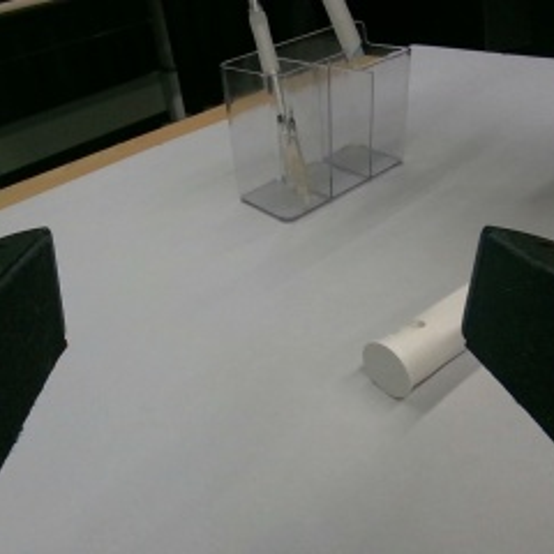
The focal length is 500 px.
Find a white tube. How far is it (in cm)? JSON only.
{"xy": [402, 356], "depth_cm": 20.8}
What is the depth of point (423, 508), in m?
0.179
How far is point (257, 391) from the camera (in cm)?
23.5
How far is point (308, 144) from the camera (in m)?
0.332
